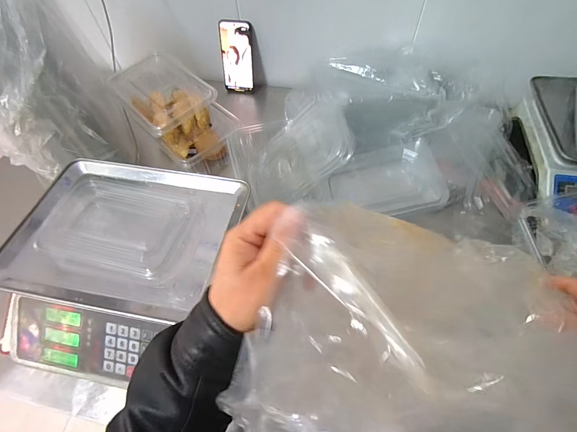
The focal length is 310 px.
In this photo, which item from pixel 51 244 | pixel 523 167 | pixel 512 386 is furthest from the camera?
pixel 523 167

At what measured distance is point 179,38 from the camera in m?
0.809

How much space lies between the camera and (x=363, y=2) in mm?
744

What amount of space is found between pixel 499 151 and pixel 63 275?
2.480ft

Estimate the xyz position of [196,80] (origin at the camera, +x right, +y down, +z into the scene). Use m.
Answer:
(-0.177, -0.260, 0.596)

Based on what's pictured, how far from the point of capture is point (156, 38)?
807 mm

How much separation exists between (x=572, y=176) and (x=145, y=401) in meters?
0.701

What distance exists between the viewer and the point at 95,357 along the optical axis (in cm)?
43.6

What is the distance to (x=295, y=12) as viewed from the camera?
29.62 inches

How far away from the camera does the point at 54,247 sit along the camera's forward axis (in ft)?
1.502

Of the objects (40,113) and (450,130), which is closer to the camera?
(40,113)

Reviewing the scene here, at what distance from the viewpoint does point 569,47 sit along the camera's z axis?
0.625 m

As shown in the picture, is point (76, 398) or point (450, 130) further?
point (450, 130)

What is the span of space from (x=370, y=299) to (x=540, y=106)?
0.685 metres

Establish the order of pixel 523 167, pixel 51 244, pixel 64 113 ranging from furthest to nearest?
pixel 523 167 > pixel 64 113 > pixel 51 244

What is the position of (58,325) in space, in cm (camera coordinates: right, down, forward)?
(-32.5, 15.4, 43.9)

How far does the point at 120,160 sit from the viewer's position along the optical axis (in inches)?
24.90

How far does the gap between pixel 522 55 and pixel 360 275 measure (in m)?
0.769

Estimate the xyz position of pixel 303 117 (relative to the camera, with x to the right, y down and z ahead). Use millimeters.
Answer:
(28, -186, 586)

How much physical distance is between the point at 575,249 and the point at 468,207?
15.2 cm

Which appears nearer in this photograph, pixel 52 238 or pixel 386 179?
pixel 52 238

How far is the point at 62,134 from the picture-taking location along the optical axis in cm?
55.7

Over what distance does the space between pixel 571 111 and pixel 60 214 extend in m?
0.919
